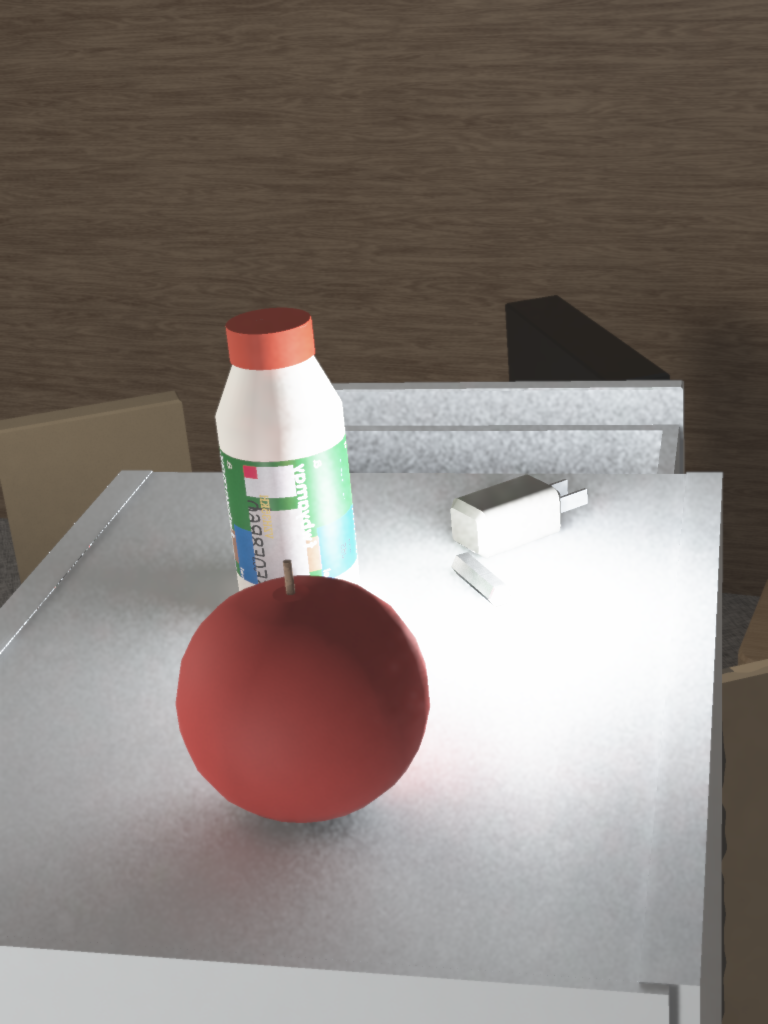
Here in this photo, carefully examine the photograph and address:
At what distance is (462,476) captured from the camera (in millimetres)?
700

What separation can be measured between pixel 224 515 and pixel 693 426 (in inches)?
120.94

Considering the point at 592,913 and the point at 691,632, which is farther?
the point at 691,632

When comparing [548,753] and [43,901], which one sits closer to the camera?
[43,901]

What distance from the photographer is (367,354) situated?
12.782 ft

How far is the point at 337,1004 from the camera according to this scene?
0.419 metres

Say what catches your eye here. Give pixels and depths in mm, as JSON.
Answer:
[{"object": "bottle", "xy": [284, 453], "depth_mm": 561}]

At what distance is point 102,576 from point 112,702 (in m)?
0.101

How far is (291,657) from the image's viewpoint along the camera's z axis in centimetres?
44.0

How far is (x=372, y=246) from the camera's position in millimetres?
3771

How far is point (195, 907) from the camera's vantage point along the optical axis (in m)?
0.443

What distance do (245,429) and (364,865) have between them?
0.172 meters

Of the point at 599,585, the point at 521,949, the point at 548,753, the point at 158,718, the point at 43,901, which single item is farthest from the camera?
the point at 599,585

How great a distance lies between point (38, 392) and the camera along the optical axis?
4329 mm

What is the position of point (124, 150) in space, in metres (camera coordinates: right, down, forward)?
(-0.631, -0.879, 3.919)

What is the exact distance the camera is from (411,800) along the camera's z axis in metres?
0.480

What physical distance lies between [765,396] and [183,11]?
158.9 centimetres

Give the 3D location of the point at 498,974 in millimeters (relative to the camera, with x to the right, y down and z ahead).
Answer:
(29, 117, 408)
